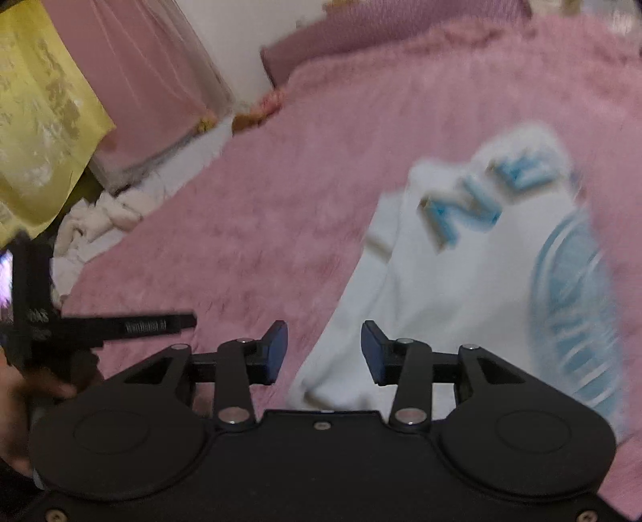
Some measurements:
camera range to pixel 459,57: 36.8 inches.
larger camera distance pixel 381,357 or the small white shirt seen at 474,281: The small white shirt seen at 474,281.
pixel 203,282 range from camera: 17.2 inches.
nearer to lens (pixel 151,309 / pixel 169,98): Pixel 151,309.
